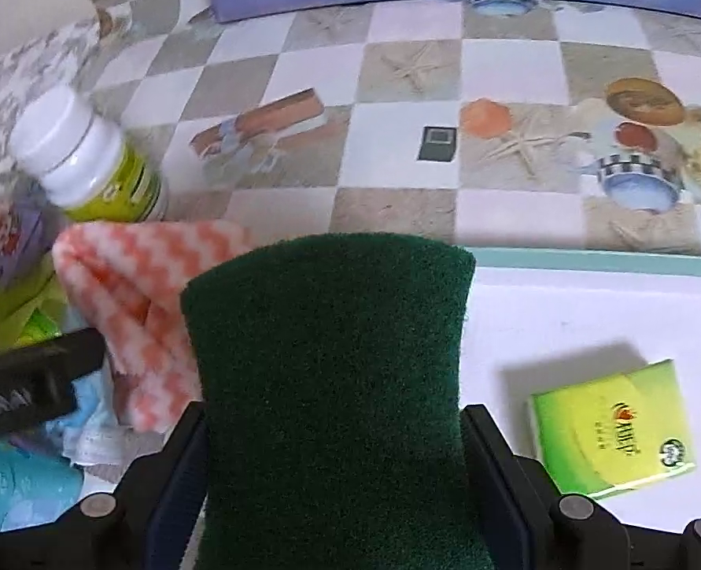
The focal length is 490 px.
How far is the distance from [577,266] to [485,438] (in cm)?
12.8

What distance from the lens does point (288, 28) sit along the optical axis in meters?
0.343

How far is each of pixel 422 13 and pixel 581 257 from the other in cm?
22.9

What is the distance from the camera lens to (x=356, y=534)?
0.088 m

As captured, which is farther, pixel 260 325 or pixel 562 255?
pixel 562 255

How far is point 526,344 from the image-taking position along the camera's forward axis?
20.4 centimetres

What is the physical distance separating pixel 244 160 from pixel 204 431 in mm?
223

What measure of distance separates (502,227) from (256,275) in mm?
160

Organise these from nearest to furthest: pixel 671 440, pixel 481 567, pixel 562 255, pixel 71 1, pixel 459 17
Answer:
pixel 481 567
pixel 671 440
pixel 562 255
pixel 459 17
pixel 71 1

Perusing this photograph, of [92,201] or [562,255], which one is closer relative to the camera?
[562,255]

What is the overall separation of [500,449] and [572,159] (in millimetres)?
200

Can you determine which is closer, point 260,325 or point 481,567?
point 481,567

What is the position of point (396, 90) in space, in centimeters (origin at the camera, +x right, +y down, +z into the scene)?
(2.9, -12.2, 28.6)

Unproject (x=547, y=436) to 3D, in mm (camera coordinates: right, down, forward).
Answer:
(75, 57, 165)

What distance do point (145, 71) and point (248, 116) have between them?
5.95 inches

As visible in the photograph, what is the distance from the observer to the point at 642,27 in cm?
26.4

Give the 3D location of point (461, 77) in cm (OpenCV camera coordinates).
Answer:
(7.0, -13.0, 27.8)

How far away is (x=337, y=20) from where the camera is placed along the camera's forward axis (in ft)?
1.090

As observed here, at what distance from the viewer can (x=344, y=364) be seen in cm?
10.1

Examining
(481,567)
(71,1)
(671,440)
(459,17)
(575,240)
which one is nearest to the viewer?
(481,567)

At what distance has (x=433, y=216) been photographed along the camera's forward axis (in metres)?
0.245

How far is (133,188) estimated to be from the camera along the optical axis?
0.257 metres

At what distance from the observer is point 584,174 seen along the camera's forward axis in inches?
9.17
